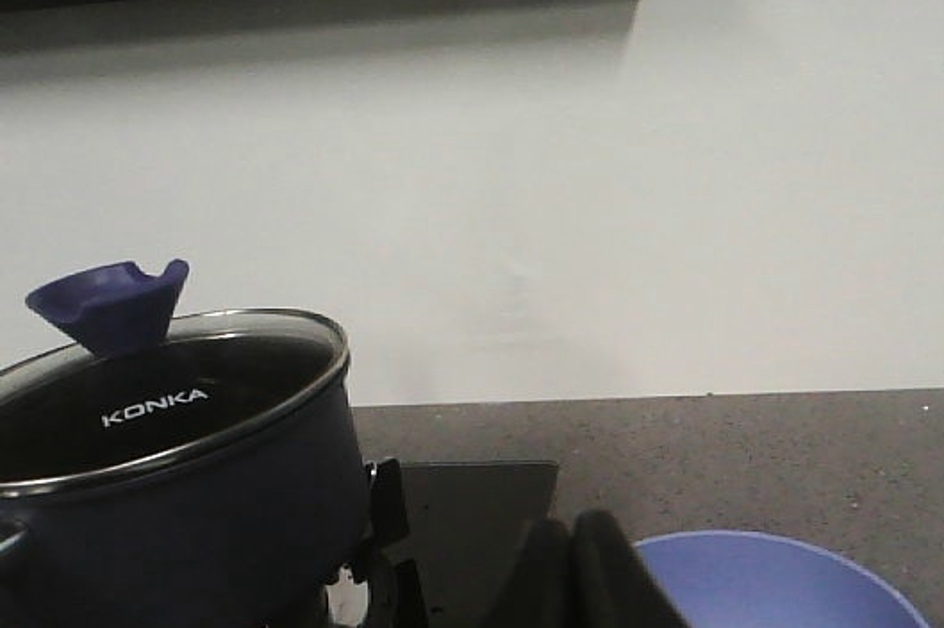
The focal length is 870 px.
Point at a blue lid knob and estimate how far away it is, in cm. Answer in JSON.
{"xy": [113, 307], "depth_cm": 35.6}
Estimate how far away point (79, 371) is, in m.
0.371
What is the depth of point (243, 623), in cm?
34.5
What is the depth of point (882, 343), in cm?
63.5
